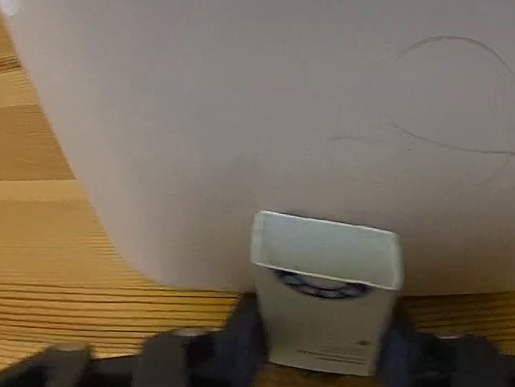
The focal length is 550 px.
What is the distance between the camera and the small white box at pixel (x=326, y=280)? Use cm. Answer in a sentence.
In camera coordinates, the small white box at pixel (x=326, y=280) has a depth of 12cm.
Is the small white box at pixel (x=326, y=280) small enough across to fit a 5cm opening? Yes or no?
yes
